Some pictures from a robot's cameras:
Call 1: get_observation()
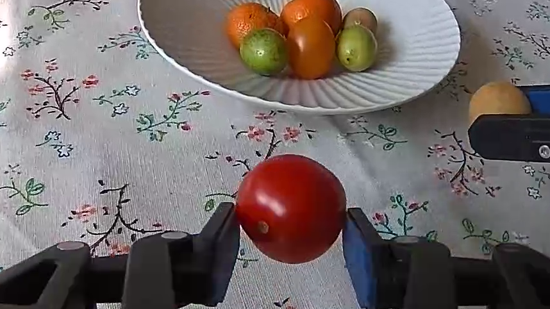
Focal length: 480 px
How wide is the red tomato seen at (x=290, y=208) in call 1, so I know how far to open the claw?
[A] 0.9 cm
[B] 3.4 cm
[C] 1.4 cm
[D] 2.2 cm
[B]
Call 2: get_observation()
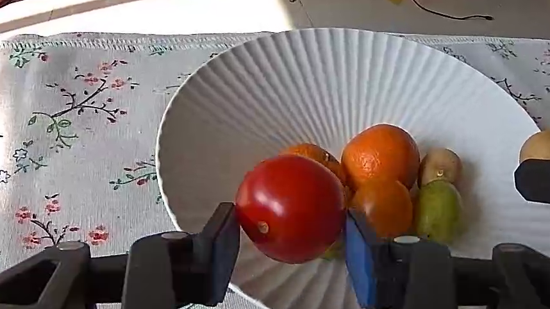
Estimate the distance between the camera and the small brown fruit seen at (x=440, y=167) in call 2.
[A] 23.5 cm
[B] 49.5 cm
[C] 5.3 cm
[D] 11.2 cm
[A]
